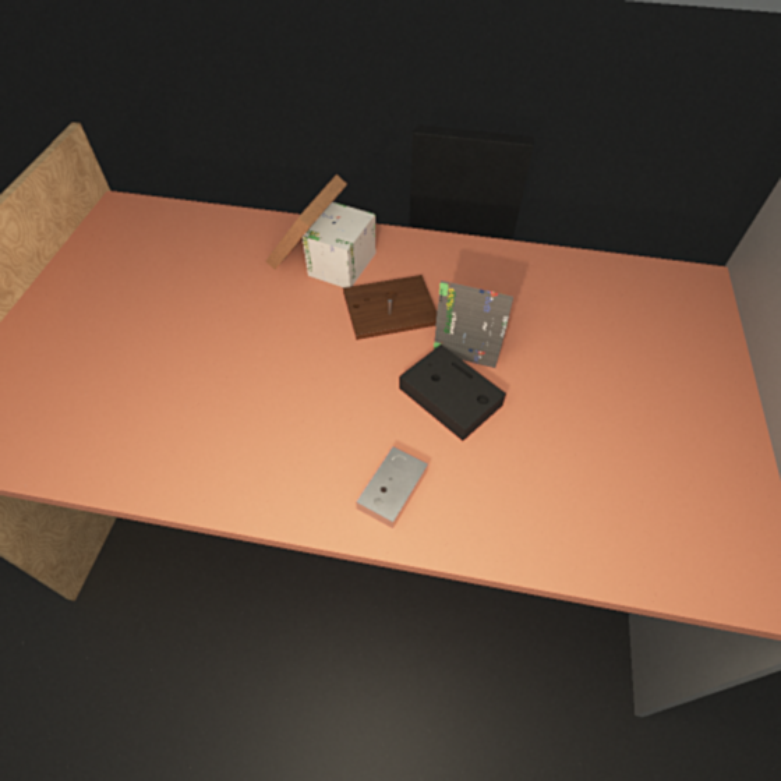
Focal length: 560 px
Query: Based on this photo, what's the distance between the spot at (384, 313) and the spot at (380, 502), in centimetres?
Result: 44.5 cm
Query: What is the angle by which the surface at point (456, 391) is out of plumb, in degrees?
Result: 90°
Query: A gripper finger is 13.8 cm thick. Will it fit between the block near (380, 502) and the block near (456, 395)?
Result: no
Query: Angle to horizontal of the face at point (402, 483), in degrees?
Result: 0°
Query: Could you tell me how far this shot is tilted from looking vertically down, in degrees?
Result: 36°
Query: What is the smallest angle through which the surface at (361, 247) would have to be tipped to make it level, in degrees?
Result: 90°
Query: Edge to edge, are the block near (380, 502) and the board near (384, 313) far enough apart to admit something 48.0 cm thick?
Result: no
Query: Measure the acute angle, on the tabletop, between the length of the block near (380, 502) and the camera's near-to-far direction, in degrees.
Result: 29°
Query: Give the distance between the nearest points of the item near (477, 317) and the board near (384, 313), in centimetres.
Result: 1.6 cm
